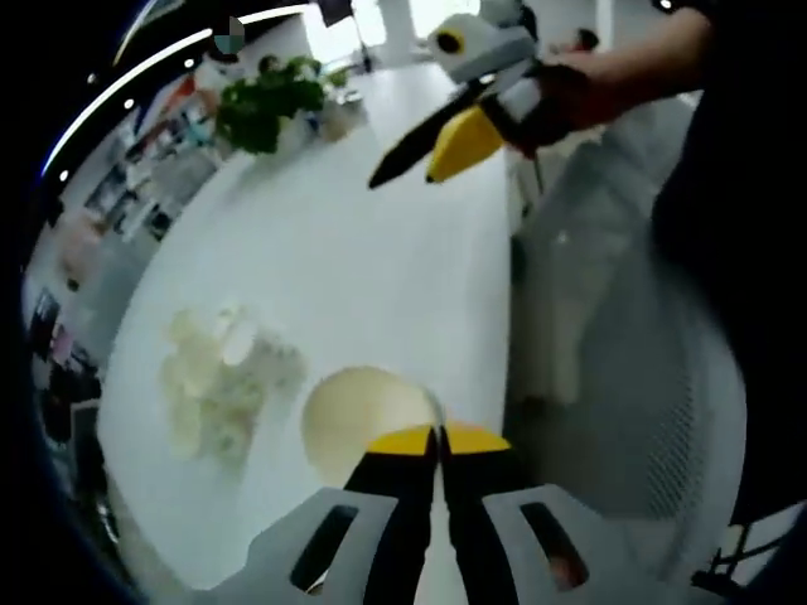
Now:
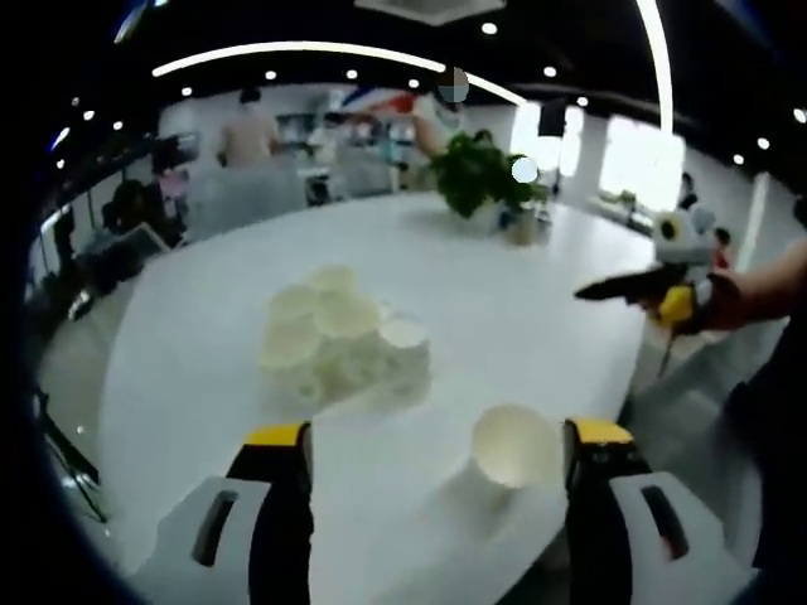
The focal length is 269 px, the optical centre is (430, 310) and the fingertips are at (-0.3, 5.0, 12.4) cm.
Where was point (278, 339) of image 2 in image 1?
[181, 420]
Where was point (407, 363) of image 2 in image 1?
[259, 366]
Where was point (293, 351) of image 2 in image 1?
[192, 425]
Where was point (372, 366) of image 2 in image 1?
[249, 382]
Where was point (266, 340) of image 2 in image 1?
[175, 426]
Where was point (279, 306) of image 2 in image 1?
[167, 387]
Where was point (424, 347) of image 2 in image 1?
[260, 343]
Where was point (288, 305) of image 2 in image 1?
[170, 381]
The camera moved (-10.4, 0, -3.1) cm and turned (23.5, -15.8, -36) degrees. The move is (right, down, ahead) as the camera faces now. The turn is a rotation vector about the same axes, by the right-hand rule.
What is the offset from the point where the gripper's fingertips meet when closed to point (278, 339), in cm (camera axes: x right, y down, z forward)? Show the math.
In image 1: (181, 420)
Lens distortion: too large to triangulate
Depth ≈ 24.4 cm
Right of the camera ≈ -15.7 cm
Down from the camera ≈ 3.0 cm
Offset = (right, down, depth) − fingertips = (-15.7, 3.0, 24.4) − (-0.3, 5.0, 12.4) = (-15.4, -2.0, 12.0) cm
Between the fingers? no
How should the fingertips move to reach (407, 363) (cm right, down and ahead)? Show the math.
In image 1: (259, 366)
Lens distortion: too large to triangulate
Depth ≈ 25.8 cm
Right of the camera = (x − centre x) × depth / focal length = (407 − 430) × 25.8 / 269 = -2.2 cm
Down from the camera = (y − centre y) × depth / focal length = (363 − 310) × 25.8 / 269 = 5.1 cm
Offset = (right, down, depth) − fingertips = (-2.2, 5.1, 25.8) − (-0.3, 5.0, 12.4) = (-1.9, 0.1, 13.4) cm
Between the fingers? no
